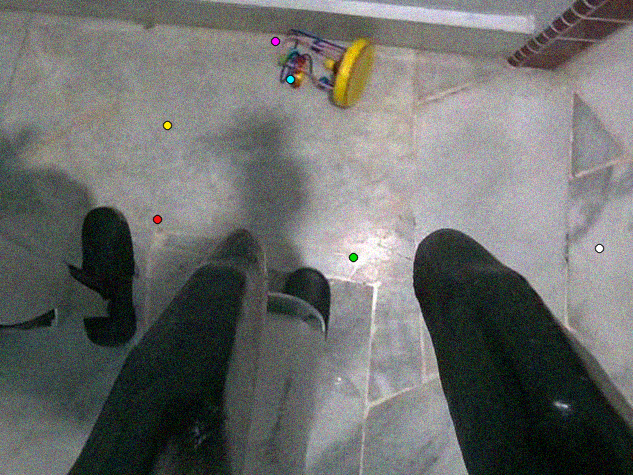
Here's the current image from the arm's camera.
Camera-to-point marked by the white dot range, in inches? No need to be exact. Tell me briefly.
26 in.

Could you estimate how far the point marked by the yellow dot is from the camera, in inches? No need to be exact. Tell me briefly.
Depth: 26 in.

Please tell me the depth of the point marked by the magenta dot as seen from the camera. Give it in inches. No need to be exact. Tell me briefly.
The depth is 25 in.

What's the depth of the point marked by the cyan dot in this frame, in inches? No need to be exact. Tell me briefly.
Roughly 25 in from the viewpoint.

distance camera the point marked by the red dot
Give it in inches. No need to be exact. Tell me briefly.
Roughly 26 in.

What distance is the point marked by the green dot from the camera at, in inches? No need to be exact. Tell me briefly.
It's 26 in away.

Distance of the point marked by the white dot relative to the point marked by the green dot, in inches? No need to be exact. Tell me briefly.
I get 14 in.

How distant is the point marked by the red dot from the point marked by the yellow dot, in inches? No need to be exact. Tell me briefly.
~5 in

